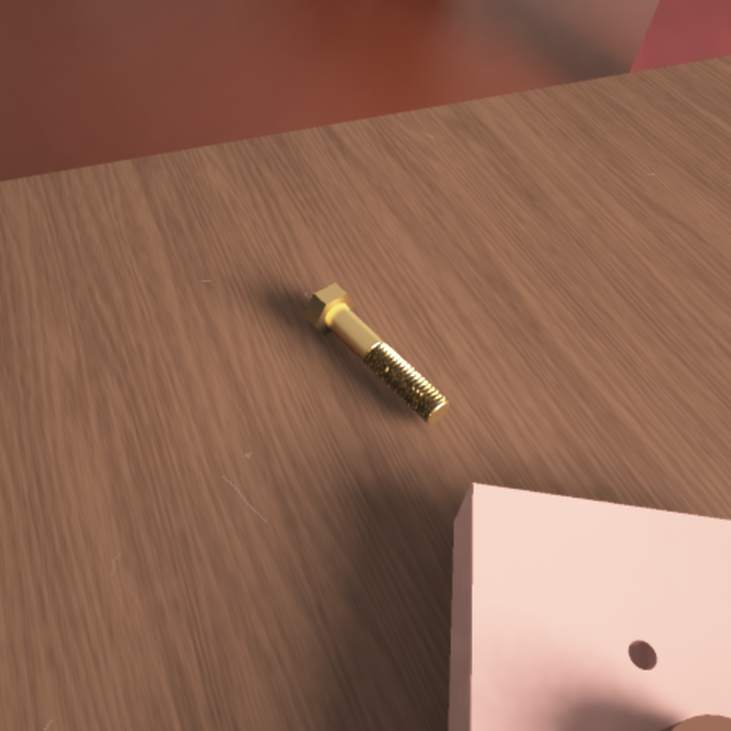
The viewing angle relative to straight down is 39 deg.
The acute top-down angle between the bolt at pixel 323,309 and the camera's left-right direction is 50 deg.
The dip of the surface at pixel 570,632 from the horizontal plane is 0 deg.
